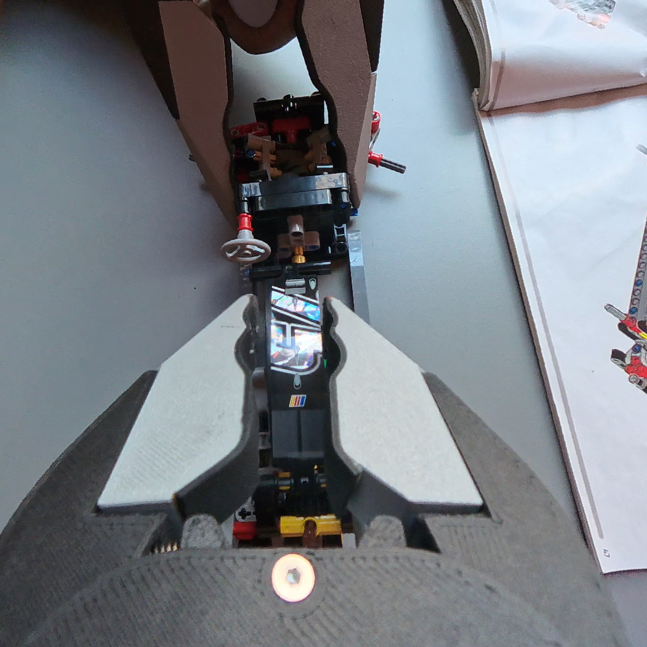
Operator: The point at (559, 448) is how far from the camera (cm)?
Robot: The depth of the point at (559, 448) is 18.9 centimeters.
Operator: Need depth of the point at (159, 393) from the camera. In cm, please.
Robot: The point at (159, 393) has a depth from the camera of 8.3 centimeters.
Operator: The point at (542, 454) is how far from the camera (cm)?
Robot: The camera sees the point at (542, 454) at a depth of 18.8 centimeters.
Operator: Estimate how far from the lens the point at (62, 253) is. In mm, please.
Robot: From the viewpoint of this photo, the point at (62, 253) is 219 millimeters away.
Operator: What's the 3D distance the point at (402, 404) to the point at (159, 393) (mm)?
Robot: The straight-line distance between the point at (402, 404) and the point at (159, 393) is 59 millimeters.
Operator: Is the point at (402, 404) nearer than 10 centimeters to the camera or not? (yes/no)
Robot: Yes
